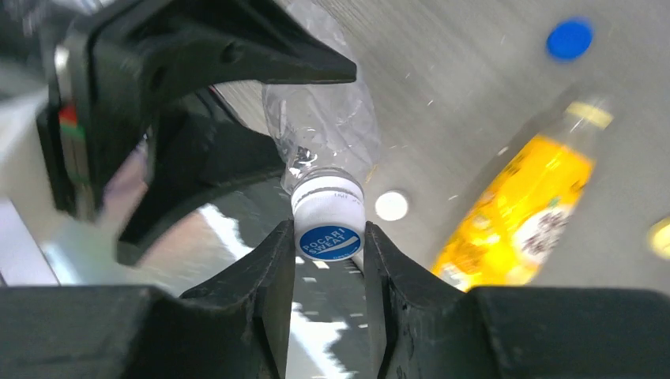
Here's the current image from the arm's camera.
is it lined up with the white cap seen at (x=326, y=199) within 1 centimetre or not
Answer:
No.
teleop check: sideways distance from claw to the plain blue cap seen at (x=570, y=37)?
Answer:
7.4 inches right.
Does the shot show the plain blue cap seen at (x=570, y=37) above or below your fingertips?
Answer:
Above.
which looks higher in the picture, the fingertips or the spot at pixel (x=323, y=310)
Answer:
The fingertips.
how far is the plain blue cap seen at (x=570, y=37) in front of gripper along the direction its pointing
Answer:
Approximately 7.2 inches.
